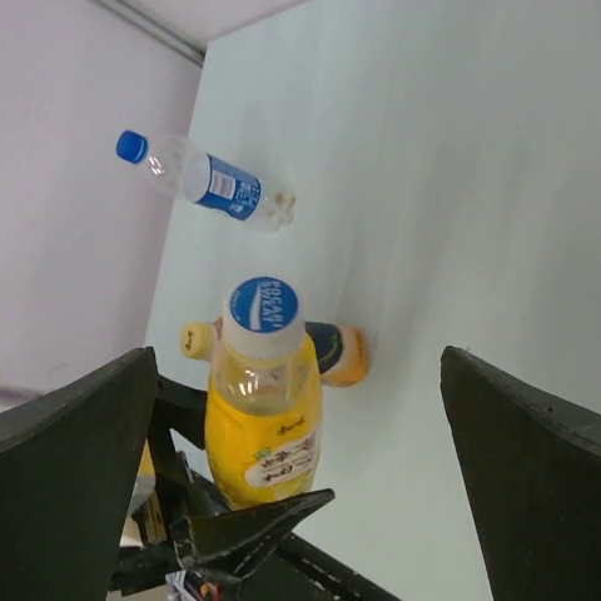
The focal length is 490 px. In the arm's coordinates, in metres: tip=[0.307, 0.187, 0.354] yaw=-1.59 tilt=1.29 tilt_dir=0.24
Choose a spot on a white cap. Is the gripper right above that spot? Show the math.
White cap: pixel (263, 322)
Spot straight below the gripper: (589, 415)
Error right in the image: about -0.024 m
Error up in the image: about 0.018 m
Image right, in the arm's axes = (cos(yaw), sin(yaw)) = (cos(-1.59), sin(-1.59)) = (-0.019, -1.000)
Image up, in the arm's axes = (-sin(yaw), cos(yaw)) = (1.000, -0.019)
Move = error right * image right + error up * image up = -0.024 * (-0.019, -1.000) + 0.018 * (1.000, -0.019) = (0.018, 0.024) m
Target = tip + move = (0.307, 0.187) + (0.018, 0.024) = (0.325, 0.211) m
Distance to move = sqrt(0.018^2 + 0.024^2) = 0.030 m
Lined up (within 0.02 m)? 0.030 >= 0.02, so no
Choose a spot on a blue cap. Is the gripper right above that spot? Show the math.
Blue cap: pixel (133, 144)
Spot straight below the gripper: (589, 415)
Error right in the image: about -0.311 m
Error up in the image: about 0.273 m
Image right, in the arm's axes = (cos(yaw), sin(yaw)) = (cos(-1.59), sin(-1.59)) = (-0.019, -1.000)
Image up, in the arm's axes = (-sin(yaw), cos(yaw)) = (1.000, -0.019)
Move = error right * image right + error up * image up = -0.311 * (-0.019, -1.000) + 0.273 * (1.000, -0.019) = (0.279, 0.306) m
Target = tip + move = (0.307, 0.187) + (0.279, 0.306) = (0.586, 0.493) m
Distance to move = sqrt(0.279^2 + 0.306^2) = 0.414 m
Lined up (within 0.02 m)? 0.414 >= 0.02, so no
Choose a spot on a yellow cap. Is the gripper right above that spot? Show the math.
Yellow cap: pixel (197, 341)
Spot straight below the gripper: (589, 415)
Error right in the image: about -0.215 m
Error up in the image: about 0.058 m
Image right, in the arm's axes = (cos(yaw), sin(yaw)) = (cos(-1.59), sin(-1.59)) = (-0.019, -1.000)
Image up, in the arm's axes = (-sin(yaw), cos(yaw)) = (1.000, -0.019)
Move = error right * image right + error up * image up = -0.215 * (-0.019, -1.000) + 0.058 * (1.000, -0.019) = (0.062, 0.214) m
Target = tip + move = (0.307, 0.187) + (0.062, 0.214) = (0.369, 0.401) m
Distance to move = sqrt(0.062^2 + 0.214^2) = 0.223 m
Lined up (within 0.02 m)? 0.223 >= 0.02, so no
